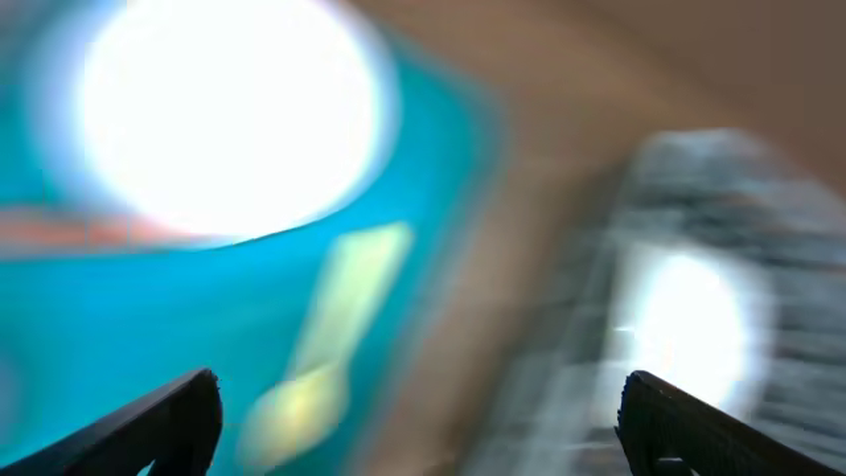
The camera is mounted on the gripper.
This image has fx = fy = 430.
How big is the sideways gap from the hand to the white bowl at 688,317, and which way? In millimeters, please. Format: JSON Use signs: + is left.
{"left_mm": -210}

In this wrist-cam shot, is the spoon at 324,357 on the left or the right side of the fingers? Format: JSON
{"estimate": "left"}

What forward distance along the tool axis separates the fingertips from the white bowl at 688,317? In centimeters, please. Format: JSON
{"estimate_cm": 20.8}

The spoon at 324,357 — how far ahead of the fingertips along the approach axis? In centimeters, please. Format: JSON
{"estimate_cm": 15.5}

